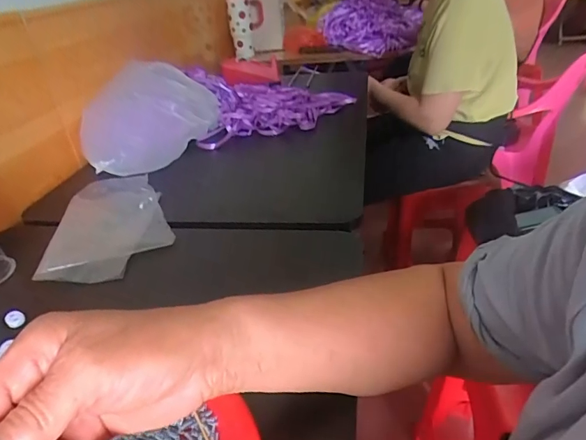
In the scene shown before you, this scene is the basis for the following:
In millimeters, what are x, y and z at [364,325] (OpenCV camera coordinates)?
(50, 73, 297)

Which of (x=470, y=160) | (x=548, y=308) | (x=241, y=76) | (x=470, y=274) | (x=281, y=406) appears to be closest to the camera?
(x=548, y=308)

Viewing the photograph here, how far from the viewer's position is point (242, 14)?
135.1 centimetres

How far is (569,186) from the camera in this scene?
125.2 centimetres

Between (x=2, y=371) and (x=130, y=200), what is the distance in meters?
0.426

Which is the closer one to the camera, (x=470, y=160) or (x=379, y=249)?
(x=470, y=160)

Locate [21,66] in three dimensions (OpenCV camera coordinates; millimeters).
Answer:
(-412, -233, 648)

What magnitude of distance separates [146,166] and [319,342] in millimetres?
575

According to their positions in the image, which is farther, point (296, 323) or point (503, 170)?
point (503, 170)

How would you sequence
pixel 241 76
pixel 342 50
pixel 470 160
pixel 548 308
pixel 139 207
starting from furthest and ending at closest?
pixel 342 50 → pixel 470 160 → pixel 241 76 → pixel 139 207 → pixel 548 308

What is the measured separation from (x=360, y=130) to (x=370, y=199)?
533 millimetres

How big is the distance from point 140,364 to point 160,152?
1.955 feet

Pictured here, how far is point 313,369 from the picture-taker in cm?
28.0

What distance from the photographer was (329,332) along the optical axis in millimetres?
282

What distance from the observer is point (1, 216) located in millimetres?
615

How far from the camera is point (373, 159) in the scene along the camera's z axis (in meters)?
1.286

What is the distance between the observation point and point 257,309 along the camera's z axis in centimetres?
26.6

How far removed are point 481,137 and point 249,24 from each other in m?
0.822

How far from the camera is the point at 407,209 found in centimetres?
126.1

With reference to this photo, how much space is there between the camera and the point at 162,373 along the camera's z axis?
212 millimetres

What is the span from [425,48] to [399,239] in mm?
803

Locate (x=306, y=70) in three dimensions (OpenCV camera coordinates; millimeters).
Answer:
(40, -442, 1267)

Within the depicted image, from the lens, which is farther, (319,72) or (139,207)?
(319,72)
